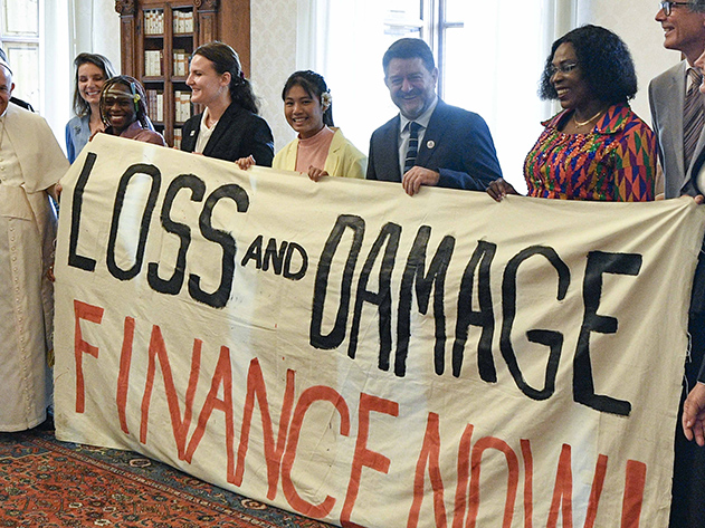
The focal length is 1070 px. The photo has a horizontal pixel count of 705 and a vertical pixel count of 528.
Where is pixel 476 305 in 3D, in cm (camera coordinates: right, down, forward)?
(35, 12, 303)

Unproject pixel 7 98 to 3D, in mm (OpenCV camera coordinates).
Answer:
(-1366, -655, 4346)

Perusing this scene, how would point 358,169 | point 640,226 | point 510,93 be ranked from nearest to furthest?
point 640,226 → point 358,169 → point 510,93

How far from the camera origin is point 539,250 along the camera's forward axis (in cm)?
291

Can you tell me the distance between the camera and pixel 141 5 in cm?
938

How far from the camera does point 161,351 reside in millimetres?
3918

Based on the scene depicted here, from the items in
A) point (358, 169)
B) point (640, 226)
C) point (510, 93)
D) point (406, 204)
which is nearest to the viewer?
point (640, 226)

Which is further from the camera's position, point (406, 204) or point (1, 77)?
point (1, 77)

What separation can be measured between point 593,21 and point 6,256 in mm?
3920

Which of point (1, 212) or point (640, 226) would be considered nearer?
point (640, 226)

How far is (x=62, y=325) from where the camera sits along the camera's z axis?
14.0 feet

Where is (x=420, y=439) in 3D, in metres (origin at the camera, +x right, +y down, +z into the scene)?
(0.20, 0.52, 3.16)

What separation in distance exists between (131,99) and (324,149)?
1006 millimetres

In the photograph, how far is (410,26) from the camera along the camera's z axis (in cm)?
791

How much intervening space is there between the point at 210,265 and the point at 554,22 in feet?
11.9

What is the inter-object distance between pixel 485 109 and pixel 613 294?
4.47m

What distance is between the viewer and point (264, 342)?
3586 millimetres

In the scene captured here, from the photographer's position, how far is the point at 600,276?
278 cm

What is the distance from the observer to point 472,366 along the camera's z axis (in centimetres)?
304

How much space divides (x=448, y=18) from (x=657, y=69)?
2017 millimetres

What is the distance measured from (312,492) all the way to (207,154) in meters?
1.43

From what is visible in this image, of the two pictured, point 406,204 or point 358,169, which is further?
point 358,169

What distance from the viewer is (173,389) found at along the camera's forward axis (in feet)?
12.7
